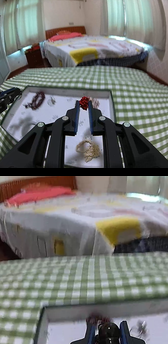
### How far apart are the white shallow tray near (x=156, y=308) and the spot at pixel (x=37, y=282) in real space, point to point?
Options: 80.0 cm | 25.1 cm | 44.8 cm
25.1 cm

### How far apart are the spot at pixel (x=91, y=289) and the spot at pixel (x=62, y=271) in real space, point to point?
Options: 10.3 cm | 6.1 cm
10.3 cm

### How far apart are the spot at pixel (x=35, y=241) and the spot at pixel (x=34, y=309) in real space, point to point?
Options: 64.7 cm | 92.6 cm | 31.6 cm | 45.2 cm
64.7 cm

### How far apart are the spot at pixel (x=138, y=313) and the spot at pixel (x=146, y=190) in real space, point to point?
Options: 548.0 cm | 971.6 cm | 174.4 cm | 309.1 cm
174.4 cm

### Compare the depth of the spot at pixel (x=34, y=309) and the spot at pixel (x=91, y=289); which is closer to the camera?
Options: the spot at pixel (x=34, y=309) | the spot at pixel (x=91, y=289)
the spot at pixel (x=34, y=309)

